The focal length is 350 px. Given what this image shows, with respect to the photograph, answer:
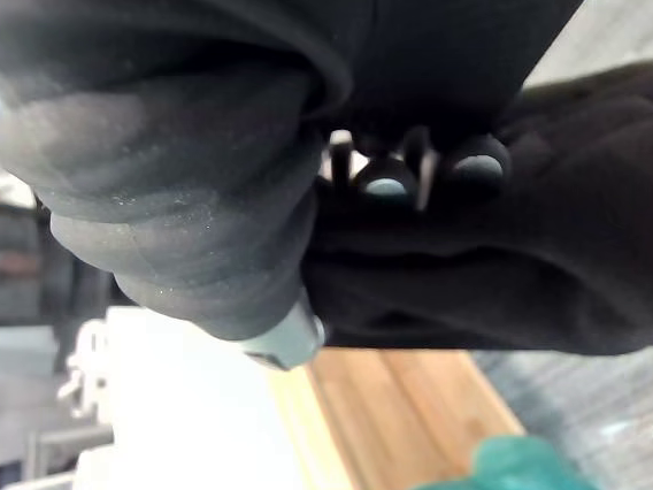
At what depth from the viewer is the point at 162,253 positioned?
6.2 cm

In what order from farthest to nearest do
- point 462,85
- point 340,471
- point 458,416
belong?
point 458,416 → point 340,471 → point 462,85

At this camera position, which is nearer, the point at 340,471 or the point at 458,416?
the point at 340,471

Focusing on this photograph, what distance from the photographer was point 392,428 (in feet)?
1.31

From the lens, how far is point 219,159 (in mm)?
54

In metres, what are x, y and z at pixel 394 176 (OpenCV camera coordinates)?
(0.018, -0.018, 0.091)

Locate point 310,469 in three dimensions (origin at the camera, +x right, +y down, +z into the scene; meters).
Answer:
(-0.016, 0.241, 0.365)

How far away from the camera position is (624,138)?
0.302 ft

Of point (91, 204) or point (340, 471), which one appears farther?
point (340, 471)

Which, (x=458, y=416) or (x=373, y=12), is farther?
(x=458, y=416)

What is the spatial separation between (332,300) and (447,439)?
432mm

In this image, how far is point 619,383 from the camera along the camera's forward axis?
48.9 cm

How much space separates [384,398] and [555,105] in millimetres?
389

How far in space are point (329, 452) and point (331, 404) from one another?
47 millimetres

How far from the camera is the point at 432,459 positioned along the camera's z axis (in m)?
0.40

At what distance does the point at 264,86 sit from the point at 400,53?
0.04 metres

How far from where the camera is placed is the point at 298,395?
39.2cm

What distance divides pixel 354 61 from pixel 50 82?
1.97 inches

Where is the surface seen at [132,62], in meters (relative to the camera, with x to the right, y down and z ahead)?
(-0.026, -0.025, 0.047)

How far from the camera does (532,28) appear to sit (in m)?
0.07

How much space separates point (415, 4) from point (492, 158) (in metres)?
0.04

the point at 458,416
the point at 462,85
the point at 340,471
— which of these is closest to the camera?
the point at 462,85

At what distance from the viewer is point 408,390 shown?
45.7cm
